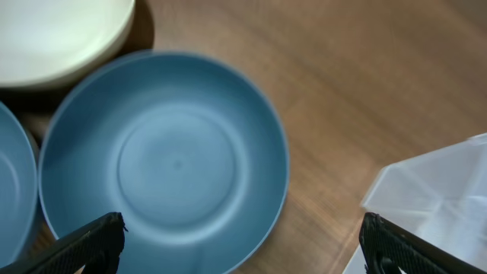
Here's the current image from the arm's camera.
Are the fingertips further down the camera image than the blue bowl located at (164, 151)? yes
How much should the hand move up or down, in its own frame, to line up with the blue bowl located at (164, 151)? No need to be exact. down: 5 centimetres
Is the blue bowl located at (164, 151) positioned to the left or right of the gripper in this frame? left
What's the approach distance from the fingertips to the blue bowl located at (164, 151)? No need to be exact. roughly 15 centimetres
